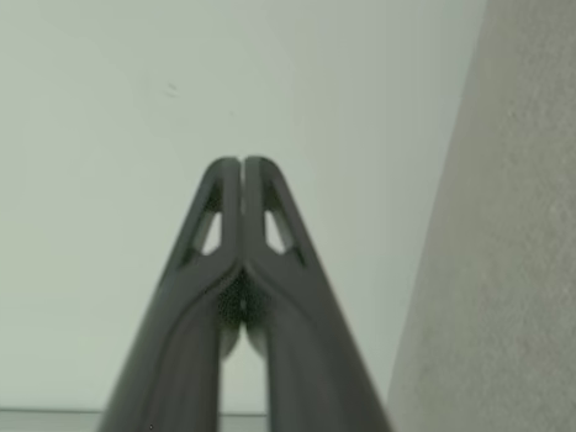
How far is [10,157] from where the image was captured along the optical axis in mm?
696

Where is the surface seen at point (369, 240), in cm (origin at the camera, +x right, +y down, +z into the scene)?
(10.3, 2.8, 80.1)

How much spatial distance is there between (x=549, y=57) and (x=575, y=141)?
0.048 metres

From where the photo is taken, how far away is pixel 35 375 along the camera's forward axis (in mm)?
895

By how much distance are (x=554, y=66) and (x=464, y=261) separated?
0.158 meters

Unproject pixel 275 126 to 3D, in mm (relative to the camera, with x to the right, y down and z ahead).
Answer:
(-14, -102, 680)

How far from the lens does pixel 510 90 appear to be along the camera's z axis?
340 millimetres

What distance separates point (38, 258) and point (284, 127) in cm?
38.0

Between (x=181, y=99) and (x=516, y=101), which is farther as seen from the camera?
(x=181, y=99)

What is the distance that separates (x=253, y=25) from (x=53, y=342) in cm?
55.4

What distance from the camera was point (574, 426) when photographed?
27.6 cm

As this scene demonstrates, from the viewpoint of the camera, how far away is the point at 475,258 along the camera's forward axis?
39.0 cm

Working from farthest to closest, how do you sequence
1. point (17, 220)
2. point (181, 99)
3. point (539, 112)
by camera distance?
1. point (17, 220)
2. point (181, 99)
3. point (539, 112)

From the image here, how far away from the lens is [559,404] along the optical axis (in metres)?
0.287

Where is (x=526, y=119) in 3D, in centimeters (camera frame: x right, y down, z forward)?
(12.1, -5.0, 31.6)

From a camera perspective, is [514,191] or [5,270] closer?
[514,191]

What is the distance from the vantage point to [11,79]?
629 millimetres

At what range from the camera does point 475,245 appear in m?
0.390

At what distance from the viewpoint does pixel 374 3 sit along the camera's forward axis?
23.00 inches

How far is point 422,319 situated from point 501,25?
25.3 cm

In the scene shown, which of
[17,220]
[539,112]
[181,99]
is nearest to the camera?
[539,112]

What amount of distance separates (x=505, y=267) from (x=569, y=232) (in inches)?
2.80
